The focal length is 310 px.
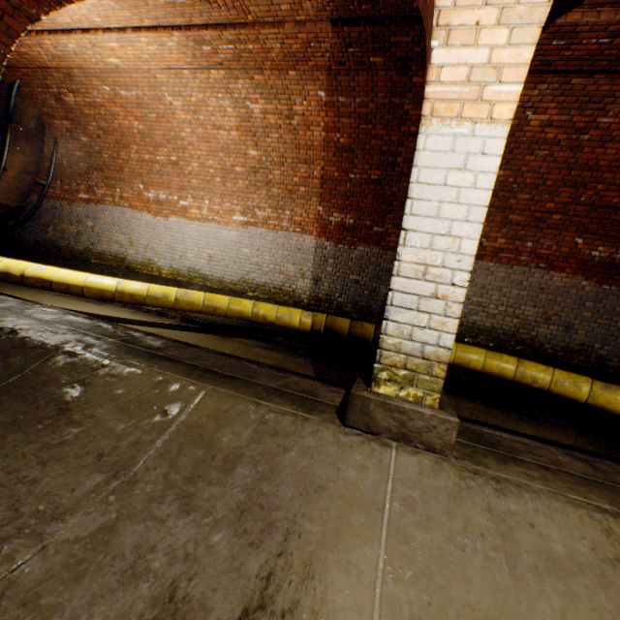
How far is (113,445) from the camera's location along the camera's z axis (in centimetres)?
170

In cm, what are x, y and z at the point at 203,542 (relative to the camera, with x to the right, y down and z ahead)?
(-44, 96, 129)

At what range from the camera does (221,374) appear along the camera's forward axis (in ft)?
7.97

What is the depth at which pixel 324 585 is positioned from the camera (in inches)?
47.0

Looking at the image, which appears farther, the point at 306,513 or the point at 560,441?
the point at 560,441

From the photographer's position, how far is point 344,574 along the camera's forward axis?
124 centimetres

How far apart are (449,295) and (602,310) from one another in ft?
19.8

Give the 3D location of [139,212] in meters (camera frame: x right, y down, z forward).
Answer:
(-4.63, -2.64, 8.39)

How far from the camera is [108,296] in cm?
532

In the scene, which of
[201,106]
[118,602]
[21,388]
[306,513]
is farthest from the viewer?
[201,106]

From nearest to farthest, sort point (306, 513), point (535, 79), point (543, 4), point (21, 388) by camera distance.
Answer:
point (306, 513)
point (543, 4)
point (21, 388)
point (535, 79)

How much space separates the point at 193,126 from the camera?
704 cm

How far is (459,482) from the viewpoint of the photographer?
1604 millimetres

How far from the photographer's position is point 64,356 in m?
2.30

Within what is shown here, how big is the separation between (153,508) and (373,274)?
6052 millimetres

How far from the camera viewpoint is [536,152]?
535 cm

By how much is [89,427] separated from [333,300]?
5.67 metres

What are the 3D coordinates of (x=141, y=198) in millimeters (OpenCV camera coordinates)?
(-4511, -3003, 8320)

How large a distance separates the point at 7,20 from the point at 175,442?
474 centimetres

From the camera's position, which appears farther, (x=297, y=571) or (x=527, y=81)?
(x=527, y=81)

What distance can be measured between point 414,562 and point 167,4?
6.50 m

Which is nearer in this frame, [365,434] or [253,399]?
[365,434]

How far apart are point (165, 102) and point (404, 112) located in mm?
5110
